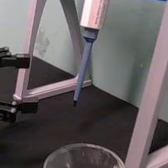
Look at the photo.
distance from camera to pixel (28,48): 0.58 m.
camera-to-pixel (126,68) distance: 0.60 m.
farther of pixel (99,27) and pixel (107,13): Pixel (107,13).
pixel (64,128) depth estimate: 0.52 m.
